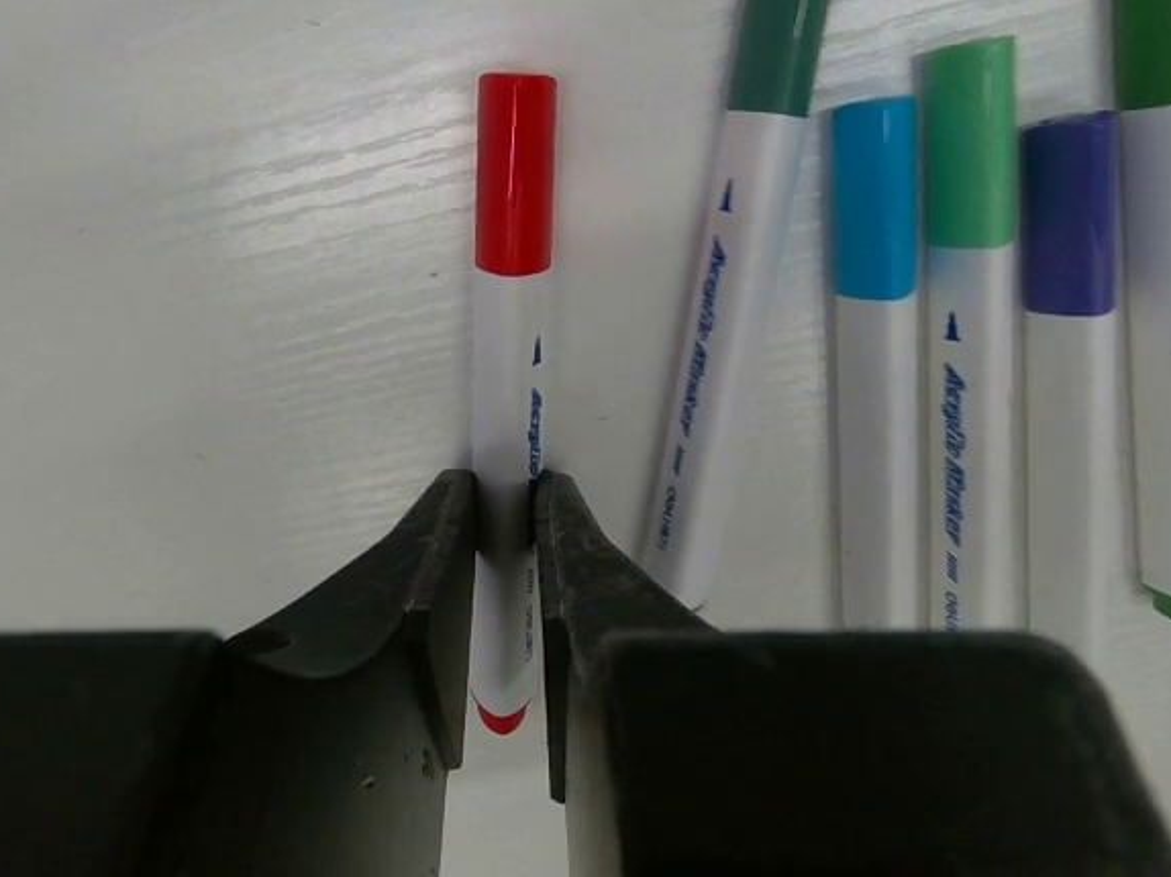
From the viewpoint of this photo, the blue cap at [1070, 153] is 12cm away.
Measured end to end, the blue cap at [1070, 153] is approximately 3cm.
